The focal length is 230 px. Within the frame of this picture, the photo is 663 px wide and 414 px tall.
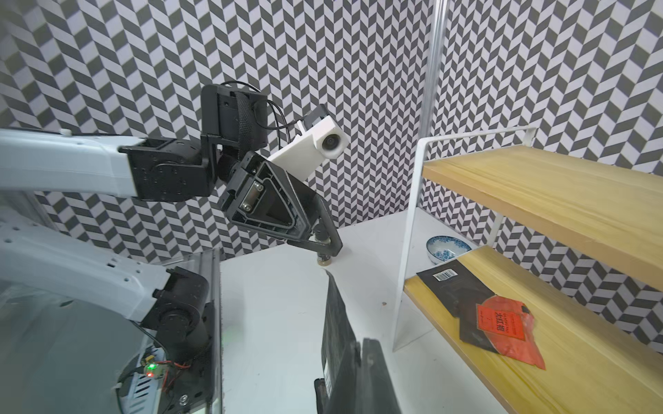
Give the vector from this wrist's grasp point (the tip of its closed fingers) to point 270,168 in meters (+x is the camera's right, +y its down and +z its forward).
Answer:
(-0.075, -0.092, 0.118)

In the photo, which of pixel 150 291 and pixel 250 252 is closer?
pixel 150 291

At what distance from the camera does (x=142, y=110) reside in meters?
0.491

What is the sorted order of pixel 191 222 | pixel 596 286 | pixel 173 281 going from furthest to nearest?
1. pixel 191 222
2. pixel 596 286
3. pixel 173 281

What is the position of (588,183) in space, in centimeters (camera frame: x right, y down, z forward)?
(21.1, -2.7, 20.1)

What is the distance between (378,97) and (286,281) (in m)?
0.562

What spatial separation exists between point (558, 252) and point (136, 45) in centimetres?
96.5

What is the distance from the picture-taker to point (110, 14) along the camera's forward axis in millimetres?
416

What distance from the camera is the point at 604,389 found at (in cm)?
21.7

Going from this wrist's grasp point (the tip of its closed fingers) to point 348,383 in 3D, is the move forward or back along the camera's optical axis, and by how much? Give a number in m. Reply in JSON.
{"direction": "back", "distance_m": 0.024}

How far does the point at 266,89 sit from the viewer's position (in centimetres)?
56.8

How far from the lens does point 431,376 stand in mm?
390

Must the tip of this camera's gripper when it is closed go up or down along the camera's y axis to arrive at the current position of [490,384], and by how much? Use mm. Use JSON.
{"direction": "down", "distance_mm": 104}

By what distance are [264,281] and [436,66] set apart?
2.506 feet

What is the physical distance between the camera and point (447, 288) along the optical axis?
32.3 centimetres

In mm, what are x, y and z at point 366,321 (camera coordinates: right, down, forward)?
(41, 203, 479)

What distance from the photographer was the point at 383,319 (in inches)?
18.91

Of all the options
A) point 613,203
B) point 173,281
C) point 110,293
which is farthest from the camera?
point 173,281

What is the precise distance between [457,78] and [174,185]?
738 mm

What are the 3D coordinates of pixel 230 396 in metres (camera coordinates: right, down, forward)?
(-0.186, 0.269, 0.369)

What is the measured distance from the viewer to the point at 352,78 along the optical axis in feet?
2.113

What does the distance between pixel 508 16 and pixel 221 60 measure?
0.648m

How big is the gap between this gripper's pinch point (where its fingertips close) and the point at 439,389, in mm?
379

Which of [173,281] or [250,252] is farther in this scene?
[250,252]

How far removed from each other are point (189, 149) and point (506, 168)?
359mm

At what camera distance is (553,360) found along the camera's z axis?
23.9 cm

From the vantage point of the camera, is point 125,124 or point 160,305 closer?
point 160,305
